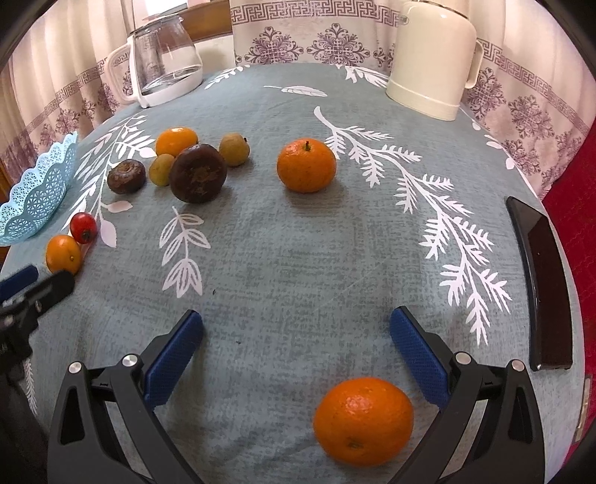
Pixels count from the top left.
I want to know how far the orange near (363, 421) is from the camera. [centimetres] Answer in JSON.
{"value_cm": 5.9}

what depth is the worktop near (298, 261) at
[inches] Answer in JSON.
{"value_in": 5.0}

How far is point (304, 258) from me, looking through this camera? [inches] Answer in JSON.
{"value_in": 5.0}

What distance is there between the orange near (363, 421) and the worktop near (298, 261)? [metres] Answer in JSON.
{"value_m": 0.087}

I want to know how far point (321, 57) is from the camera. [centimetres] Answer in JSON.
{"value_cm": 40.5}

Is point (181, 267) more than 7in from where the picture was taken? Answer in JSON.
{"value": false}

